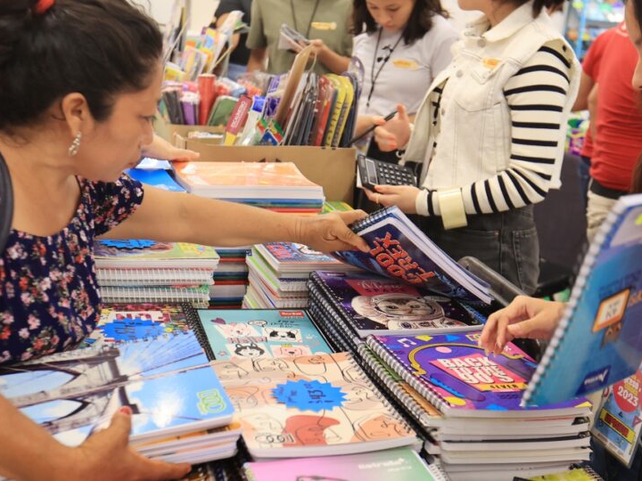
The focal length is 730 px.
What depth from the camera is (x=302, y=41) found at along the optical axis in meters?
3.35

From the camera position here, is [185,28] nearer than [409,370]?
No

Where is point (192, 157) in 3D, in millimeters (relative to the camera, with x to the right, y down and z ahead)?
(-388, -251, 2210)

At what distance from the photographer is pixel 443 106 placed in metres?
1.96

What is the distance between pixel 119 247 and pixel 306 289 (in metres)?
0.44

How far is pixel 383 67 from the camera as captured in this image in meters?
3.17

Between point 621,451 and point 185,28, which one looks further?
point 185,28

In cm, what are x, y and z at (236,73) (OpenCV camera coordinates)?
(-57, -114, 498)

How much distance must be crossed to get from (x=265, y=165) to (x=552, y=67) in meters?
0.85

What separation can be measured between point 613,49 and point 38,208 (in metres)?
2.72

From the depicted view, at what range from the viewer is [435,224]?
1982 mm

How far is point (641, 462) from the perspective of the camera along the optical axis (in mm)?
1268

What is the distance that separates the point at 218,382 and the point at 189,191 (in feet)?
2.83

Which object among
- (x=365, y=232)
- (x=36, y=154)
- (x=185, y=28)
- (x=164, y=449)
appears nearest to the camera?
(x=164, y=449)

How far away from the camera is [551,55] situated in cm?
175

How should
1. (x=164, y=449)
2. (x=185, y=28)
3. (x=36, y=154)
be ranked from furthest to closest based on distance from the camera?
1. (x=185, y=28)
2. (x=36, y=154)
3. (x=164, y=449)

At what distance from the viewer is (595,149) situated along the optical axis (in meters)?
3.36

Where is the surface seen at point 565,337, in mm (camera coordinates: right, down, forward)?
(288, 114, 861)

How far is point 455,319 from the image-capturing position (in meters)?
1.52

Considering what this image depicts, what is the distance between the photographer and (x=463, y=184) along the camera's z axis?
1905 mm

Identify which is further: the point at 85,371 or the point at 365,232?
the point at 365,232

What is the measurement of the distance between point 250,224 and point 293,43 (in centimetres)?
185

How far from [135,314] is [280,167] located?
0.79m
